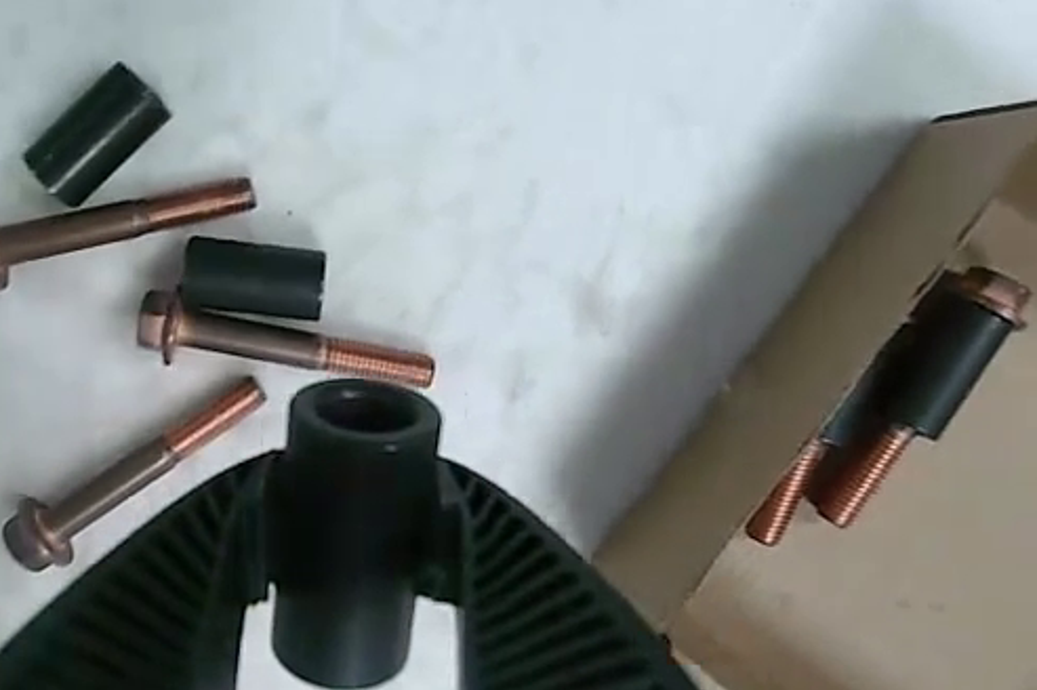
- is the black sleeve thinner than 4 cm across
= Yep
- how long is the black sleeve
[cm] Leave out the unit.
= 4.2
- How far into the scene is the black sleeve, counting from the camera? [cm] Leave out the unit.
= 12.1
